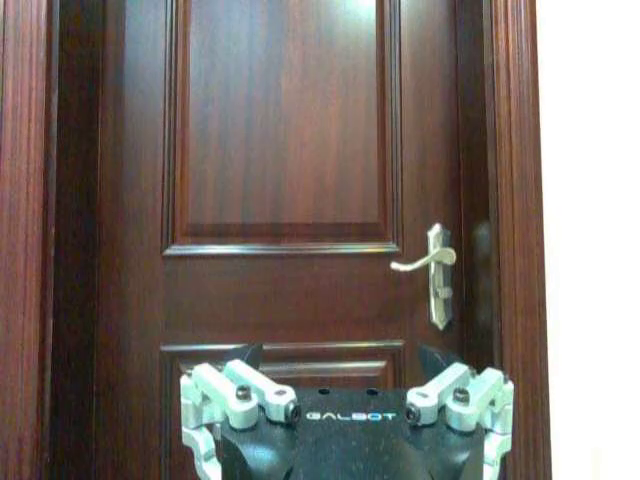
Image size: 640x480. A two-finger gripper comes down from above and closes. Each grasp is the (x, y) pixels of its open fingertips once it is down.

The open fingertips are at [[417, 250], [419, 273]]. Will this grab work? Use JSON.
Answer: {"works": true}

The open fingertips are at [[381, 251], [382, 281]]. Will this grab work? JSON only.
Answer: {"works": false, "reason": "off_balance"}

